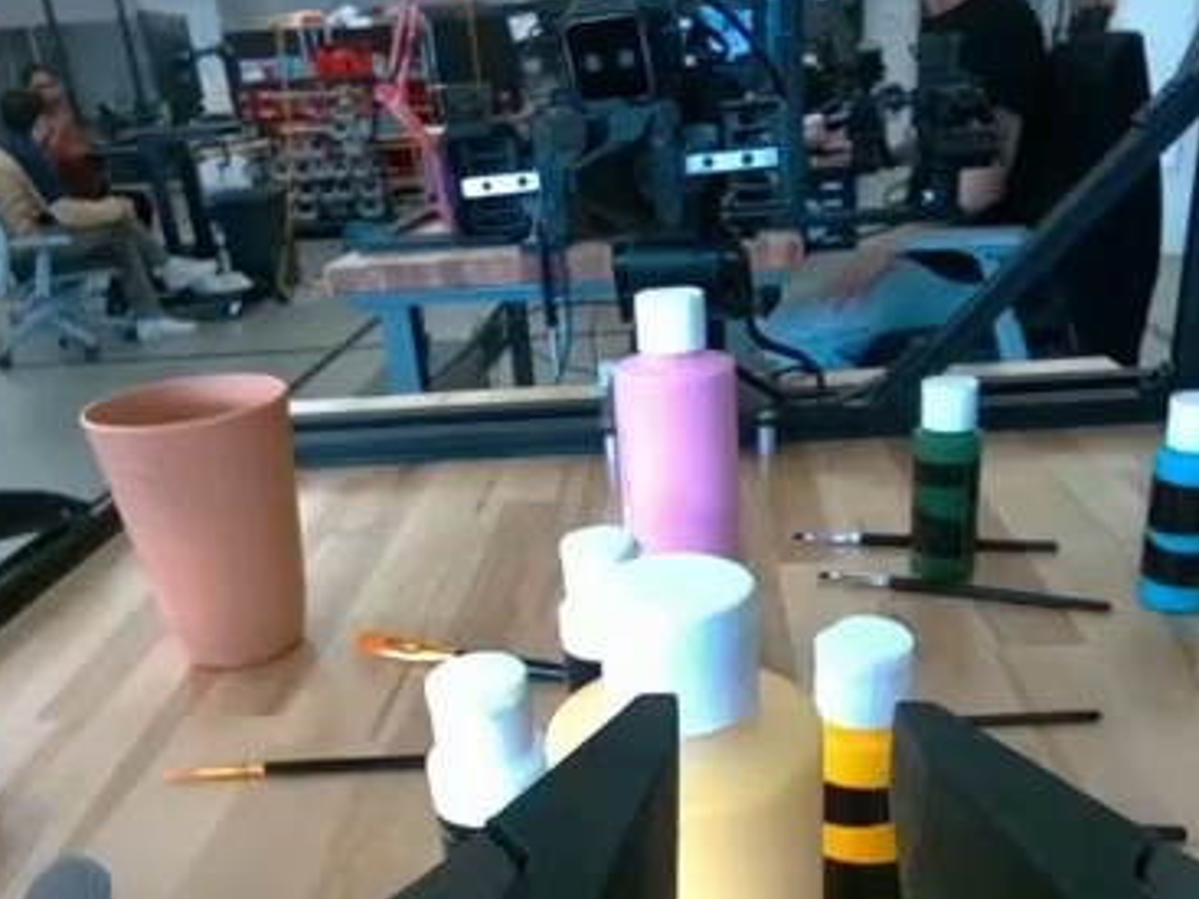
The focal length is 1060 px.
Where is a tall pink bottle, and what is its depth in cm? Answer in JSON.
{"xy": [674, 380], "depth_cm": 40.6}
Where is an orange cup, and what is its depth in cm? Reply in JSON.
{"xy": [187, 436], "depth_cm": 43.3}
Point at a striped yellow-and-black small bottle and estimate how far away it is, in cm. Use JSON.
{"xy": [864, 648], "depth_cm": 28.4}
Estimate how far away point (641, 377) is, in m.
0.41
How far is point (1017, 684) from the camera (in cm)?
44.6
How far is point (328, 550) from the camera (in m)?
0.63
